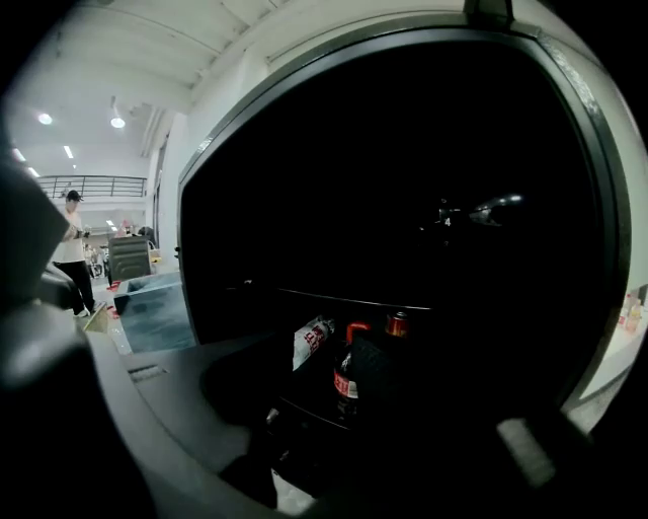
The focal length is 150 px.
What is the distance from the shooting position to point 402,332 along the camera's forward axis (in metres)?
0.272

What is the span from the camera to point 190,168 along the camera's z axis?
0.455ft

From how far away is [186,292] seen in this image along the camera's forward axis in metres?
0.171

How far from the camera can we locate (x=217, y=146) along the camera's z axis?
0.099 m

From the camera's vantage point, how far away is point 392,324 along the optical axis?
0.285 metres

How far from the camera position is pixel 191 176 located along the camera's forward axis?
0.136 meters

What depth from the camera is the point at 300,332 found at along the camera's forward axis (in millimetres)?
330

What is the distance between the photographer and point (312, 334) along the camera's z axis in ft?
1.105
